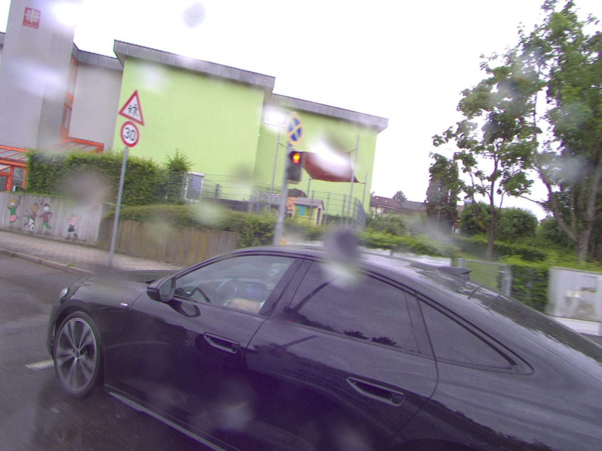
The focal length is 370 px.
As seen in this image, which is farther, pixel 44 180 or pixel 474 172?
pixel 474 172

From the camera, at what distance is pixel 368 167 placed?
29119 millimetres

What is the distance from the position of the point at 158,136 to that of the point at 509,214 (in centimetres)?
2690

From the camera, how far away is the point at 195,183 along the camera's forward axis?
44.5 feet

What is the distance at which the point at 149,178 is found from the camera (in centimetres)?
1364

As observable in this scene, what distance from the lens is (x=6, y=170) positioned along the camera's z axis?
20.4 m

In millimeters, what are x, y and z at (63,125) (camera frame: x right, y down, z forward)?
(-15360, -6219, 24462)

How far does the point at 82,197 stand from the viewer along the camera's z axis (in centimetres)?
1411

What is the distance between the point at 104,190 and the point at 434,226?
28885 millimetres

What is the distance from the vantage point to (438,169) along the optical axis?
2417 cm

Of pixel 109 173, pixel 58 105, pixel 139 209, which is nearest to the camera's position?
pixel 139 209

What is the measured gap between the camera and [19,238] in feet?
41.4

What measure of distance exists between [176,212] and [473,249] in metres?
22.0

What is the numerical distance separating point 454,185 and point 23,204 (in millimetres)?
21814

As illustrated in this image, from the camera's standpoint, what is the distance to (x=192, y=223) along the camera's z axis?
10966mm

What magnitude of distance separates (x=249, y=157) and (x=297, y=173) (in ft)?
60.2

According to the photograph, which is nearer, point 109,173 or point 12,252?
point 12,252

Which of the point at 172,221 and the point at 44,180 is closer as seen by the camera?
the point at 172,221

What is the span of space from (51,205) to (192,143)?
11.5m

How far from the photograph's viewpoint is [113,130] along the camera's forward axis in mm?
25482

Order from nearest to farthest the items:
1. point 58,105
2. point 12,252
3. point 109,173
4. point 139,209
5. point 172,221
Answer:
point 12,252
point 172,221
point 139,209
point 109,173
point 58,105

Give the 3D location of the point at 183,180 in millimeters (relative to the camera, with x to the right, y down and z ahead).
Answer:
(-4473, -1645, 14326)

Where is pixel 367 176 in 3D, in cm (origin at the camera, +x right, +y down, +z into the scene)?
(521, -364, 2899)
